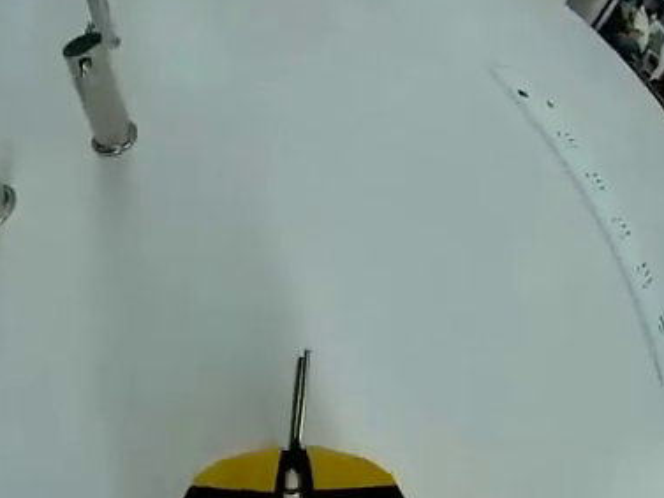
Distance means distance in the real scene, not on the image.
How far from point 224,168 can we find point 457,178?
12.8 cm

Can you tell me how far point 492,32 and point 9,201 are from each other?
1.498 ft

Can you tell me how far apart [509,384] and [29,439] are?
0.703 ft

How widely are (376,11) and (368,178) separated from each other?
211mm

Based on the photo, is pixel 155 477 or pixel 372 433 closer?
pixel 155 477

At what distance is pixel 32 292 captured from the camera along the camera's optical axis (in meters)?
0.125

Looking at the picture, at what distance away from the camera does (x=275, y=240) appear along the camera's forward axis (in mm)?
162

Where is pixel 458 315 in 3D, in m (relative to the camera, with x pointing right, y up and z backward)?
(0.060, -0.030, -0.165)

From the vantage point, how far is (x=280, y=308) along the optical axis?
0.487ft

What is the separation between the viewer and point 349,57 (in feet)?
0.792

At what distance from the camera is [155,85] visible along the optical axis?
195mm

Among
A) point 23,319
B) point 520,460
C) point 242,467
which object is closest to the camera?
point 242,467

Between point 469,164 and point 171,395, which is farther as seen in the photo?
point 469,164

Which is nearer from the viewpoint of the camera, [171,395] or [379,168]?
[171,395]

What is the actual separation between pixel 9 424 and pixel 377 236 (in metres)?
0.187

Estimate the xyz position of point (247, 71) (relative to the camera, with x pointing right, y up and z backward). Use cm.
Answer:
(-4.9, 11.4, -21.4)

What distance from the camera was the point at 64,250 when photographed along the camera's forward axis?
138mm

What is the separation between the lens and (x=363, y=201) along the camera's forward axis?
182mm

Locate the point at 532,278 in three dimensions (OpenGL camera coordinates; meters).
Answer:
(0.113, -0.014, -0.186)

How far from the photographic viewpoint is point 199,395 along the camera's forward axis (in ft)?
0.411

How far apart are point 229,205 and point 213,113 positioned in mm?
64

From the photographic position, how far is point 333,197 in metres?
0.179

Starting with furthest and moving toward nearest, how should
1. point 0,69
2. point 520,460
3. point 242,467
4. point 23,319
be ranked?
1. point 0,69
2. point 520,460
3. point 23,319
4. point 242,467
